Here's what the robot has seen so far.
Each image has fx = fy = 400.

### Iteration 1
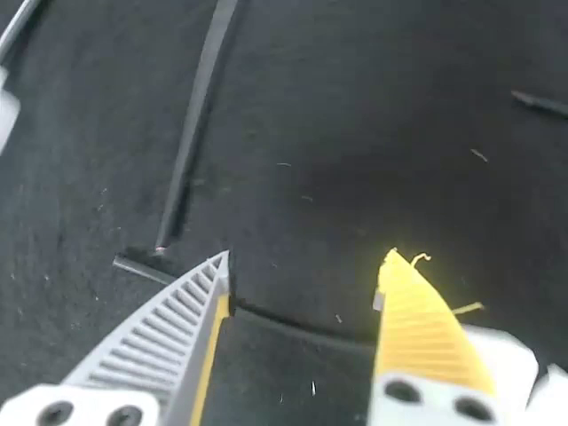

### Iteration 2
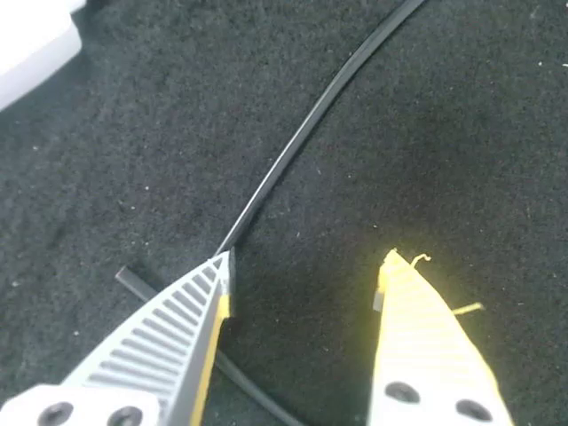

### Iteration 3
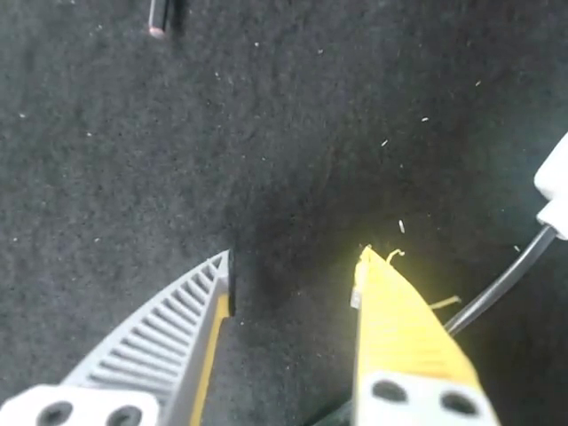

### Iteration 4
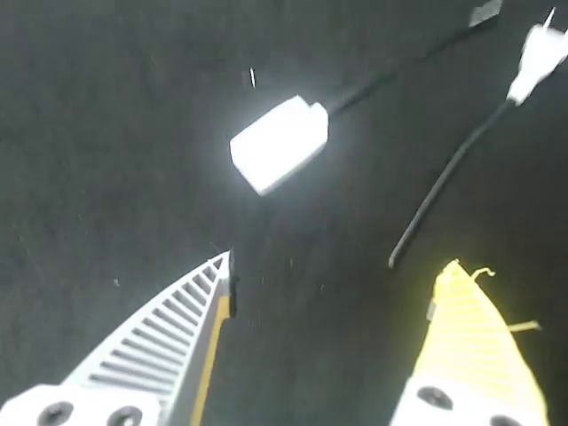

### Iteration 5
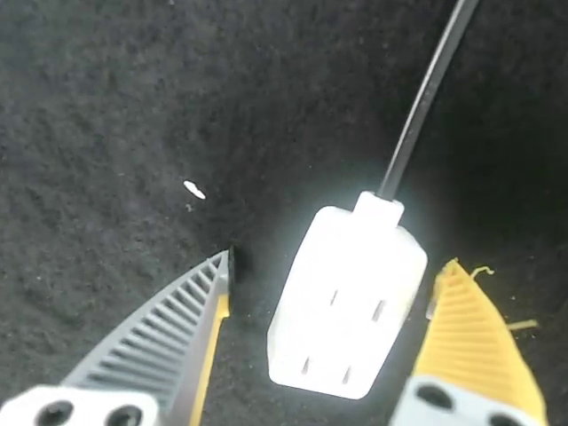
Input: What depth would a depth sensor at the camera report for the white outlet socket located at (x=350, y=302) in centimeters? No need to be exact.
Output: Its depth is about 10 cm.
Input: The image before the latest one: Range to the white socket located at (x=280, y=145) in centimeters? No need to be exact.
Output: Its depth is about 23 cm.
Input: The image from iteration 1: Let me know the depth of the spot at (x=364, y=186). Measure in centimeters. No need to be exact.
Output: 17 cm from the camera.
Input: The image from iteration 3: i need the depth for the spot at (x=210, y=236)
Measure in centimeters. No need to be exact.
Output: Its depth is about 14 cm.
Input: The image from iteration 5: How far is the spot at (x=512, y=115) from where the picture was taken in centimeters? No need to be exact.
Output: The spot at (x=512, y=115) sits about 10 cm away.
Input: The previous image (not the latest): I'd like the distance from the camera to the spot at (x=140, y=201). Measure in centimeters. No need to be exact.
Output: 23 cm, roughly.
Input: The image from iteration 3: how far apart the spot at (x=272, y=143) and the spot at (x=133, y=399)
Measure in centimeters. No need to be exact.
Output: Around 9 cm.
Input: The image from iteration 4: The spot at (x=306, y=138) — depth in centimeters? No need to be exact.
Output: It's 22 cm away.
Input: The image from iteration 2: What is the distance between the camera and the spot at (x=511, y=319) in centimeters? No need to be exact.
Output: Roughly 15 cm from the viewpoint.
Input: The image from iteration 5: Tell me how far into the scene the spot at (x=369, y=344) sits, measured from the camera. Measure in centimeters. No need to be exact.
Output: It's 10 cm away.
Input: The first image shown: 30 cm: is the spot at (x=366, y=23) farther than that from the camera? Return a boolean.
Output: False
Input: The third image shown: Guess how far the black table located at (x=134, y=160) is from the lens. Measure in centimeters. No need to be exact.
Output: Roughly 14 cm.
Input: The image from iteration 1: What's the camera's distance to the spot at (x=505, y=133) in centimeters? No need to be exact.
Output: About 17 cm.
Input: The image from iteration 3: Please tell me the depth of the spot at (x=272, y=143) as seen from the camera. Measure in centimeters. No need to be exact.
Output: About 14 cm from the camera.
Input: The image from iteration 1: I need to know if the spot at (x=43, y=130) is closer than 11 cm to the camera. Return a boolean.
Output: False
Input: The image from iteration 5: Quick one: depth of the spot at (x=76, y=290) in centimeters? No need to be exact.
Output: I'd estimate 12 cm.
